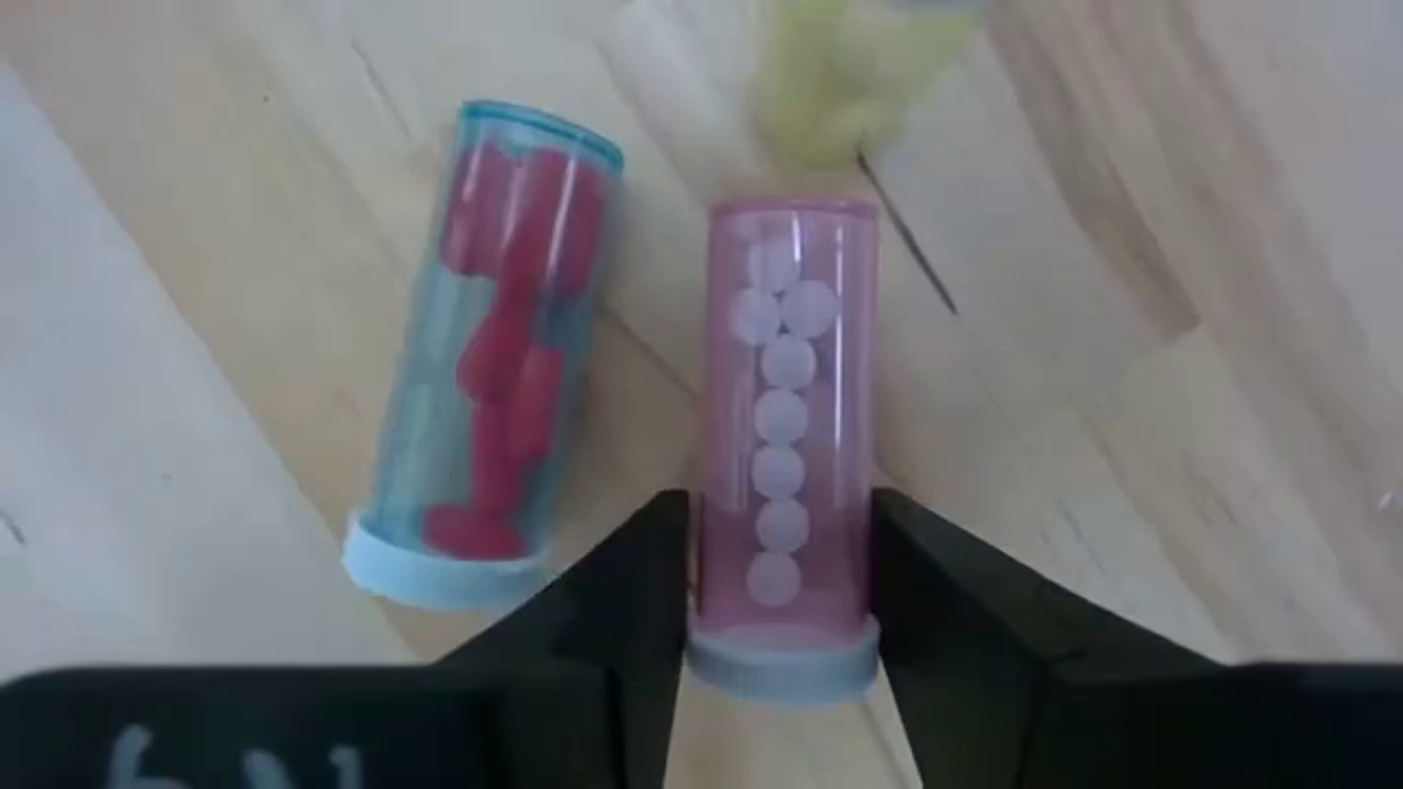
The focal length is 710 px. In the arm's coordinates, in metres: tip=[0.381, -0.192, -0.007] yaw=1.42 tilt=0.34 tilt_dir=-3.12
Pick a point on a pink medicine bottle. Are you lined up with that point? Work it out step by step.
Pink medicine bottle: pixel (785, 415)
Where the gripper would land: (774, 519)
Error right in the picture ≈ 0.001 m
Error up in the picture ≈ 0.016 m
Picture right, in the arm's axes = (cos(yaw), sin(yaw)) = (cos(1.42), sin(1.42)) = (0.150, 0.989)
Picture up, in the arm's axes = (-sin(yaw), cos(yaw)) = (-0.989, 0.150)
Move = error right × picture right + error up × picture up = 0.001 × (0.150, 0.989) + 0.016 × (-0.989, 0.150) = (-0.016, 0.003) m
New position = tip + move = (0.381, -0.192) + (-0.016, 0.003) = (0.365, -0.189) m
Length of the move = √((-0.016)² + 0.003²) = 0.016 m
Lined up (within 0.02 m)? 0.016 < 0.02, so yes
